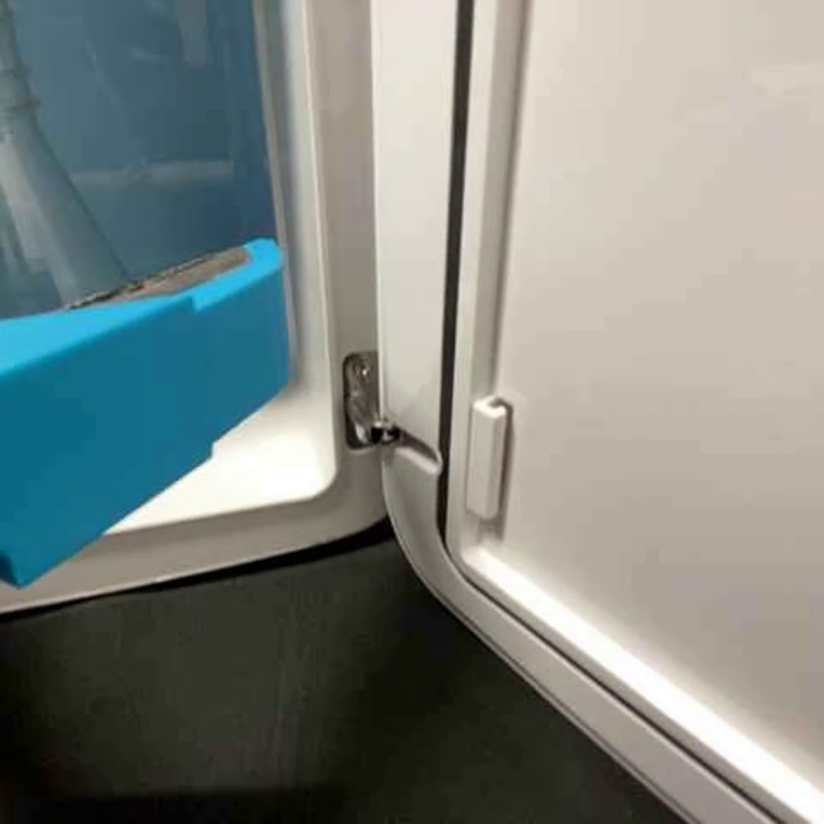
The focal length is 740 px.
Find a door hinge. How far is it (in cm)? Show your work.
Location: (368, 428)
Edges: (364, 352), (375, 445)
Size in pixels = √((375 − 364)² + (445 − 352)²) = 94 px
Physical size ≈ 2.8 cm
Depth = focal length × physical size / size in pixels = 740 × 2.8 / 94 = 22.0 cm
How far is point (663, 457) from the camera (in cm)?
15.0
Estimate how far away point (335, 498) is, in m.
0.248
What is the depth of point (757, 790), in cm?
15.6
